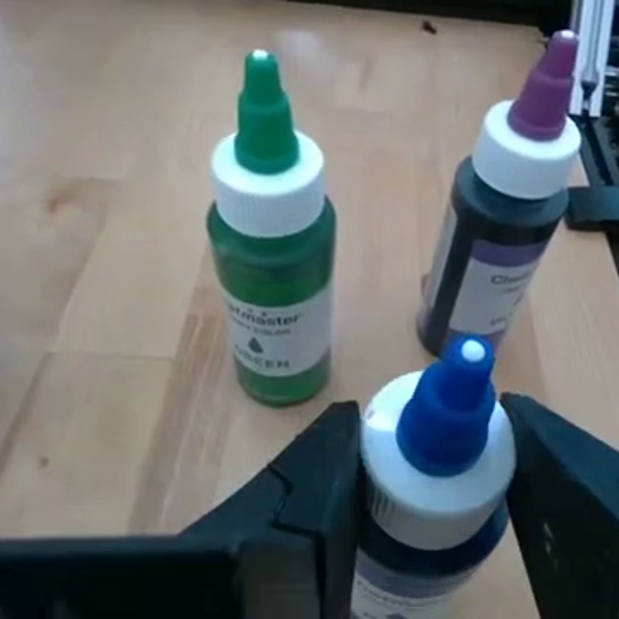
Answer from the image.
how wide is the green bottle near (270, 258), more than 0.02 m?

yes

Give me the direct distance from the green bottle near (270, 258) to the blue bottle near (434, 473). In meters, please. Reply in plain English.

From the green bottle near (270, 258) to the blue bottle near (434, 473) it is 0.080 m.

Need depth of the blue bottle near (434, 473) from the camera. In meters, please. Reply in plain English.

The depth of the blue bottle near (434, 473) is 0.086 m.

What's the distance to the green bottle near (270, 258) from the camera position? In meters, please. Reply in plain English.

The distance from the camera to the green bottle near (270, 258) is 0.145 m.

